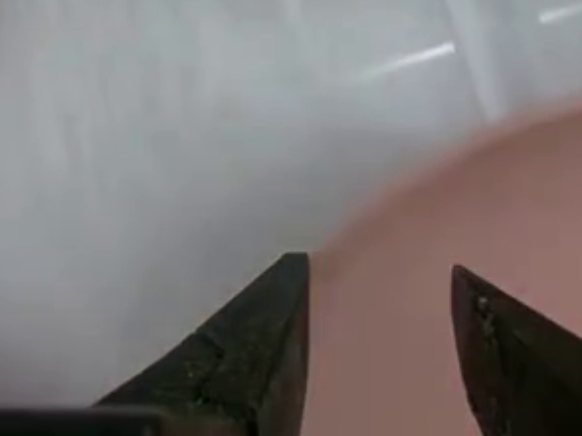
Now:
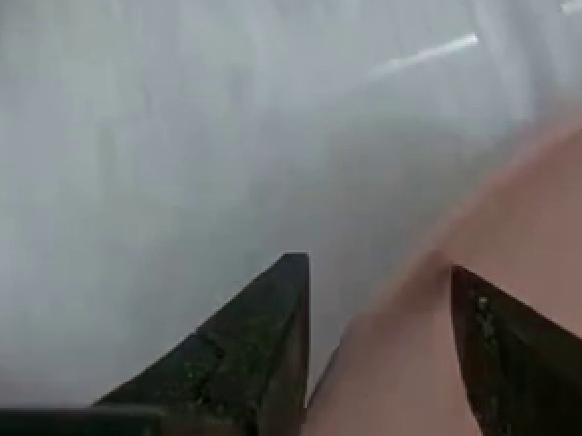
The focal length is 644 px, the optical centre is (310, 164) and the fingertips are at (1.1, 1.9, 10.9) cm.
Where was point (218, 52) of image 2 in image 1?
[180, 55]
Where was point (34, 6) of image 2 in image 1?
[5, 9]
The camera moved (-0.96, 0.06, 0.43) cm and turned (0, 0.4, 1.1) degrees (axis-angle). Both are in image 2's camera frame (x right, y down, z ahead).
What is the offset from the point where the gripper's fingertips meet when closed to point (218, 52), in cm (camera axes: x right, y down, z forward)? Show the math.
In image 1: (180, 55)
Lens distortion: small
Without the rotation = (180, 55) rotated by (0, -0.4, -1.1) degrees = (173, 57)
Disparity in x = 173 - 218 = -45 px
Pixels from centre = 173 - 310 = -137 px
Depth = (focal length × move right - pixels from centre × move ahead) / disparity = (644 × (-0.96) - (-137) × 0.43) / (-45) = (-618.24 - (-58.91)) / (-45) = -559.33 / (-45) = 12.4 cm
Right of the camera = (x - centre x) × depth / focal length = (218 - 310) × 12.4 / 644 = -1.8 cm
Down from the camera = (y - centre y) × depth / focal length = (52 - 164) × 12.4 / 644 = -2.2 cm
Offset = (right, down, depth) - fingertips = (-1.8, -2.2, 12.4) - (1.1, 1.9, 10.9) = (-2.9, -4.1, 1.5) cm
Between the fingers? no
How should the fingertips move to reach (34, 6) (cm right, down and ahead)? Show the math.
In image 1: (5, 9)
Lens distortion: small
Without the rotation = (5, 9) rotated by (0, -0.4, -1.1) degrees = (-3, 14)
Disparity in x = -3 - 34 = -37 px
Pixels from centre = -3 - 310 = -313 px
Depth = (focal length × move right - pixels from centre × move ahead) / disparity = (644 × (-0.96) - (-313) × 0.43) / (-37) = (-618.24 - (-134.59)) / (-37) = -483.65 / (-37) = 13.1 cm
Right of the camera = (x - centre x) × depth / focal length = (34 - 310) × 13.1 / 644 = -5.6 cm
Down from the camera = (y - centre y) × depth / focal length = (6 - 164) × 13.1 / 644 = -3.2 cm
Offset = (right, down, depth) - fingertips = (-5.6, -3.2, 13.1) - (1.1, 1.9, 10.9) = (-6.7, -5.1, 2.2) cm
Between the fingers? no
